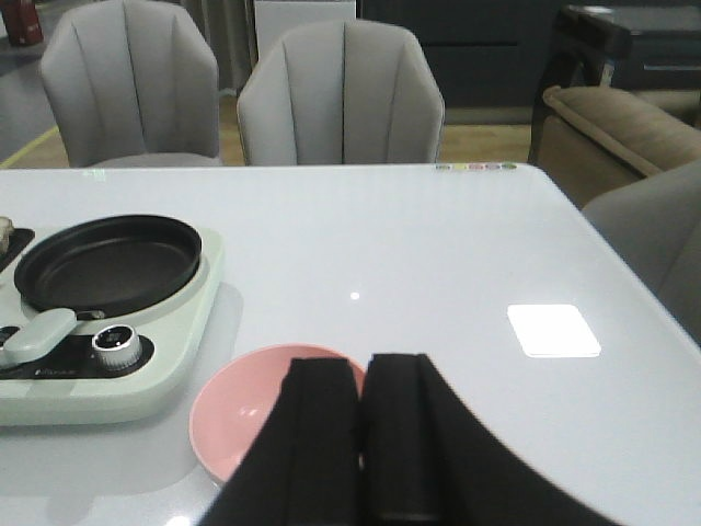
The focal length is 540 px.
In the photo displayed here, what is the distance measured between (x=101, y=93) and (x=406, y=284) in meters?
1.396

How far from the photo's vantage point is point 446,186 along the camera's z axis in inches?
33.04

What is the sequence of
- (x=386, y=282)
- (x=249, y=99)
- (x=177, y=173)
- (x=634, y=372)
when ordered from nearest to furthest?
1. (x=634, y=372)
2. (x=386, y=282)
3. (x=177, y=173)
4. (x=249, y=99)

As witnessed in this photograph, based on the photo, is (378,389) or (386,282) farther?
(386,282)

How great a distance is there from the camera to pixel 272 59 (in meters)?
1.263

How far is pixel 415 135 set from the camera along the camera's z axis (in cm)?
125.0

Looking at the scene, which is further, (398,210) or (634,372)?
(398,210)

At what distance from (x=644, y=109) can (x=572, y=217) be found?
0.806 meters

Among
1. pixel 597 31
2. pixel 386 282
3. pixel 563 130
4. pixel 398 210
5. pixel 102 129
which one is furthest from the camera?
pixel 597 31

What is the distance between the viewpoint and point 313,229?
2.380 feet

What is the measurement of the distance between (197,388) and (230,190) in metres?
0.417

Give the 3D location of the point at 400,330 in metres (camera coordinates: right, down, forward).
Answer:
(0.054, 0.081, 0.546)

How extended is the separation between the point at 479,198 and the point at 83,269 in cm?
53.9

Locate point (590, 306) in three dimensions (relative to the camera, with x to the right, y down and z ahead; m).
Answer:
(0.261, 0.060, 0.583)

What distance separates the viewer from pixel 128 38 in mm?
1640

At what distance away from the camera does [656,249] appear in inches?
28.16

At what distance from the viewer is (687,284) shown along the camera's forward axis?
0.680 metres

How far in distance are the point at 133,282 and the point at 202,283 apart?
2.61 inches

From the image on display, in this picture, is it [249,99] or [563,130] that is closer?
[249,99]

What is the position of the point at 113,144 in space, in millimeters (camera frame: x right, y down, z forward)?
(-734, -333, 1703)

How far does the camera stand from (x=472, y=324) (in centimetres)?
55.6

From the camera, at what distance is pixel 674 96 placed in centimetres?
156.7

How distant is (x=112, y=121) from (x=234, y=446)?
1.527 meters
